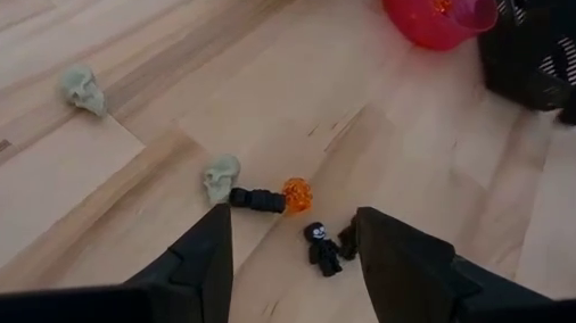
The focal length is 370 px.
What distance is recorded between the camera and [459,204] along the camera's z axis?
316 mm

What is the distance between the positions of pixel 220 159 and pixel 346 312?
128mm

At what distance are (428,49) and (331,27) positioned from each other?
116 millimetres

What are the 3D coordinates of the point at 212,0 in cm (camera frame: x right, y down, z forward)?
(-6.2, -13.1, 29.7)

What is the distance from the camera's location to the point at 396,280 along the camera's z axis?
8.3cm

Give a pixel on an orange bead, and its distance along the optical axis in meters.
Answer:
[297, 195], 0.245 meters

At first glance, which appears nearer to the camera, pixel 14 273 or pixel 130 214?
pixel 14 273

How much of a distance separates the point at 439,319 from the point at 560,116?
6.56 inches

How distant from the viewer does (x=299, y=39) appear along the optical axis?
31.9 centimetres

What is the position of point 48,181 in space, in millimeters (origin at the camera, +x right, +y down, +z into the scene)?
(-133, 11, 200)

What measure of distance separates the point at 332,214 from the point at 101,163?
155 mm

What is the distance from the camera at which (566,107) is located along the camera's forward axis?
186 millimetres

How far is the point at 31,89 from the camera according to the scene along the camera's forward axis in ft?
0.705

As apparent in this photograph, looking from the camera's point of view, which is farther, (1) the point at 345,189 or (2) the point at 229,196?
(1) the point at 345,189

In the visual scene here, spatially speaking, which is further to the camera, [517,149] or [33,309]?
[517,149]

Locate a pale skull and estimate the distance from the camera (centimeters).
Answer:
(220, 176), 22.3 centimeters

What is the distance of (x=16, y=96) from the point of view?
0.210 m

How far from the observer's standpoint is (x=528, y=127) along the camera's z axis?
15.84 inches

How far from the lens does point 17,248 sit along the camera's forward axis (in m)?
0.183
